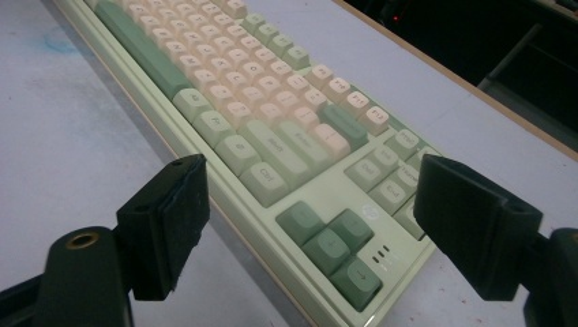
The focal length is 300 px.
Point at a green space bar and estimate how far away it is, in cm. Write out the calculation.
Pixel: (171, 81)
Endpoints: (132, 57), (150, 40)
Span in the image = √((150 − 132)² + (57 − 40)²) = 25 px
Physical span ≈ 1.7 cm
Distance = focal length × physical span / span in the image = 300 × 1.7 / 25 = 20.4 cm
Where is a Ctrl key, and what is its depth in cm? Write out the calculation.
Pixel: (262, 180)
Endpoints: (251, 168), (279, 200)
Span in the image = √((279 − 251)² + (200 − 168)²) = 43 px
Physical span ≈ 2.2 cm
Distance = focal length × physical span / span in the image = 300 × 2.2 / 43 = 15.3 cm
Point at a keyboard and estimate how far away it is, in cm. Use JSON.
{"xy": [311, 153], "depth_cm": 17.6}
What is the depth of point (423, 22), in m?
1.672
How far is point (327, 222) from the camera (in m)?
0.155
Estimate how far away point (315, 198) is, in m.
0.164
